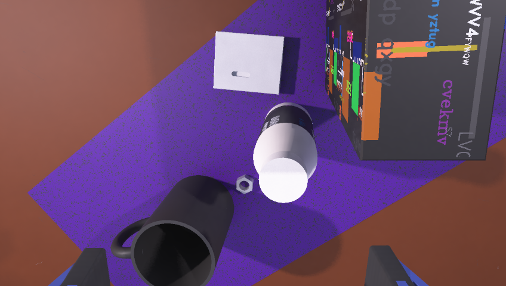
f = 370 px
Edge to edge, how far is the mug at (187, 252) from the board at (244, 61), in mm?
Roughly 94 mm
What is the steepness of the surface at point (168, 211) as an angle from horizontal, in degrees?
Roughly 90 deg
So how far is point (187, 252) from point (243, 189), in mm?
Roughly 83 mm
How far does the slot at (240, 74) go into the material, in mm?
Roughly 4 mm
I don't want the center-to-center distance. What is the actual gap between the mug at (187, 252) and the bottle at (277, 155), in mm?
Roughly 69 mm
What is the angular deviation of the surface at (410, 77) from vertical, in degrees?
Roughly 90 deg
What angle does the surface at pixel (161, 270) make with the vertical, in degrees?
Roughly 0 deg
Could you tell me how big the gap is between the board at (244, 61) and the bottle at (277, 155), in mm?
Roughly 11 mm
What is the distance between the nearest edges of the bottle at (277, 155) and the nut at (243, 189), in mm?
Roughly 43 mm
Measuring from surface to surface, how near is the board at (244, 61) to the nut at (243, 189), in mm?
Roughly 87 mm
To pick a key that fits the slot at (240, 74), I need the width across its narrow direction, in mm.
Roughly 4 mm
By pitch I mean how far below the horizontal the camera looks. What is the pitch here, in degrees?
Roughly 72 deg
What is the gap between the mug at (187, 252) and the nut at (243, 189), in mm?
Roughly 12 mm
